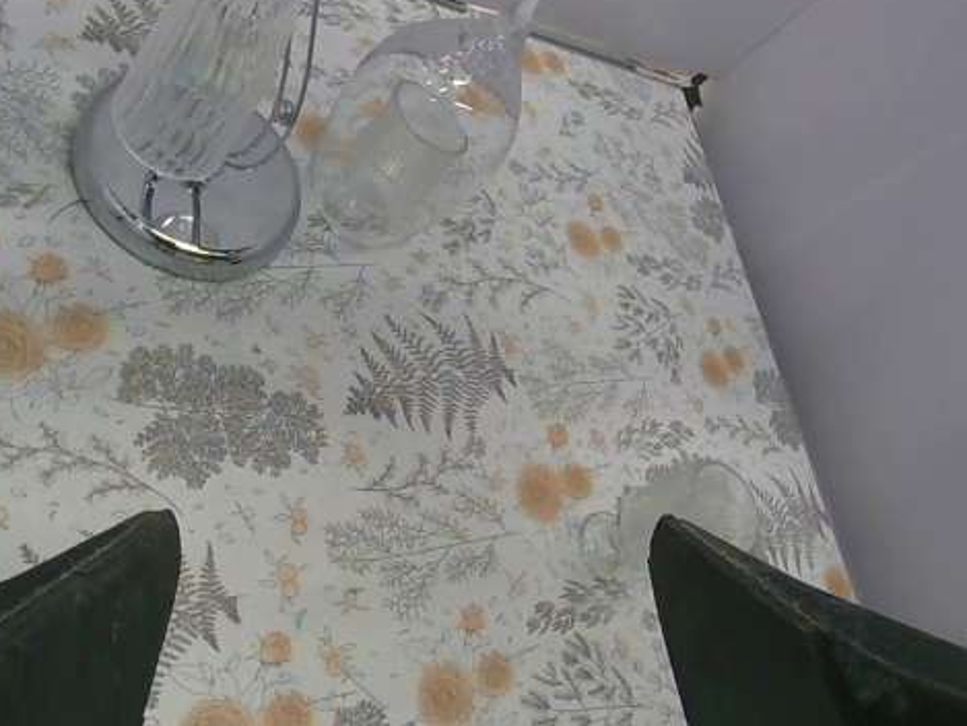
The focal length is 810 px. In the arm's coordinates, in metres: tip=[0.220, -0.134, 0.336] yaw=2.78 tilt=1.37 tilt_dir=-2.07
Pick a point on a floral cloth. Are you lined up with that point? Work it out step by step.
Floral cloth: pixel (405, 704)
Where the gripper would land if lowered straight down: (62, 714)
Error right in the picture: about 0.192 m
Error up in the picture: about 0.019 m
Picture right, in the arm's axes = (cos(yaw), sin(yaw)) = (cos(2.78), sin(2.78)) = (-0.935, 0.354)
Picture up, in the arm's axes = (-sin(yaw), cos(yaw)) = (-0.354, -0.935)
Move = error right * picture right + error up * picture up = 0.192 * (-0.935, 0.354) + 0.019 * (-0.354, -0.935) = (-0.186, 0.050) m
Goal = tip + move = (0.220, -0.134) + (-0.186, 0.050) = (0.034, -0.084) m
Distance to move = sqrt((-0.186)^2 + 0.050^2) = 0.193 m
Lined up (within 0.02 m)? 0.193 >= 0.02, so no
